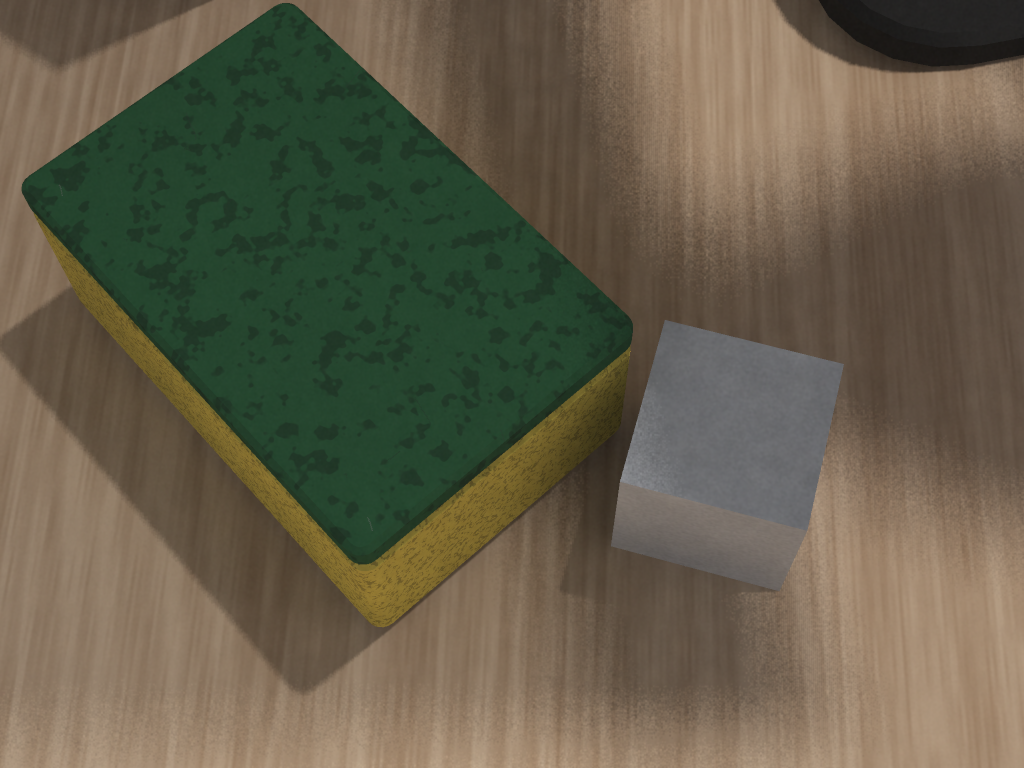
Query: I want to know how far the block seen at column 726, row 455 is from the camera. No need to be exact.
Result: 25 cm.
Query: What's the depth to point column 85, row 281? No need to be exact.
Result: 27 cm.
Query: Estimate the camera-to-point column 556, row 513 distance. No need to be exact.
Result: 27 cm.
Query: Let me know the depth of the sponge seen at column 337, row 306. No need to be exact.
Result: 25 cm.
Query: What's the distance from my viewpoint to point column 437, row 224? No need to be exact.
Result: 25 cm.
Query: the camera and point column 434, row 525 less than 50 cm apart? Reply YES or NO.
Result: YES.
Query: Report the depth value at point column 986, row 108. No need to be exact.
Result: 31 cm.
